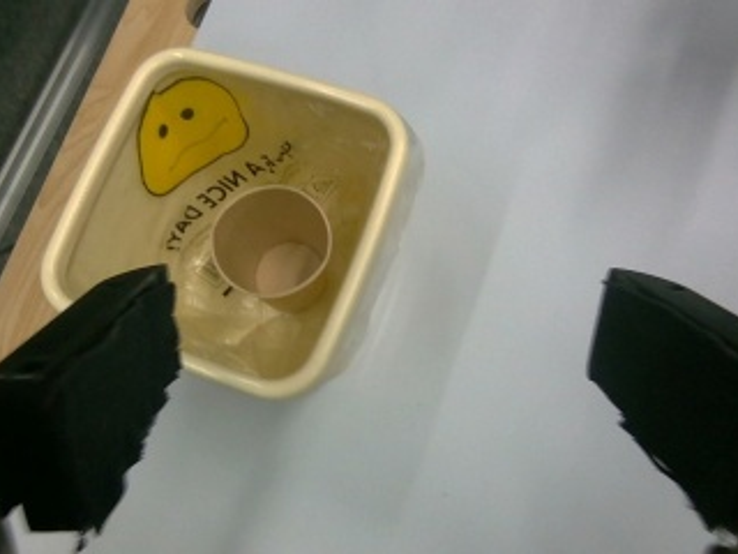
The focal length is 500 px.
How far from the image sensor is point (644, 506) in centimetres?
33.8

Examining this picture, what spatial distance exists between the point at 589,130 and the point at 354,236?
199 millimetres

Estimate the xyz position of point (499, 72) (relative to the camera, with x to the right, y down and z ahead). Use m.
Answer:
(0.104, -0.164, 0.409)

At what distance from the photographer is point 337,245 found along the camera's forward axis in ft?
1.204

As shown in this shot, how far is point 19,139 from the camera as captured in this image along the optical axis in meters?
1.328

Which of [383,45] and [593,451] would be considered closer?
[593,451]

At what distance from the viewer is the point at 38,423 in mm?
60

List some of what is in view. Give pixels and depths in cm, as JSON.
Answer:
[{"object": "bin", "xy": [372, 231], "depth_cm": 23.9}, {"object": "matt cardboard tube", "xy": [268, 245], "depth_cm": 37.8}]

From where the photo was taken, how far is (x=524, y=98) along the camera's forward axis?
40.2cm

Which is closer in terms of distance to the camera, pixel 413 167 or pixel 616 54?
pixel 413 167

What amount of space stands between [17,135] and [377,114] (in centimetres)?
149.8

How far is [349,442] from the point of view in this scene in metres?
0.364

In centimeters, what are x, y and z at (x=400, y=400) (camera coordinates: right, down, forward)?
(2.2, 9.0, 36.6)

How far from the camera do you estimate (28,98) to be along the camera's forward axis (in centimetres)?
135.0

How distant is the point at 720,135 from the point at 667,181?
0.052 metres

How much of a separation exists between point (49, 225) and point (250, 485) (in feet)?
1.006

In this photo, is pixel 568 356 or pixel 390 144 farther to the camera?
pixel 568 356

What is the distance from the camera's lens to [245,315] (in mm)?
372
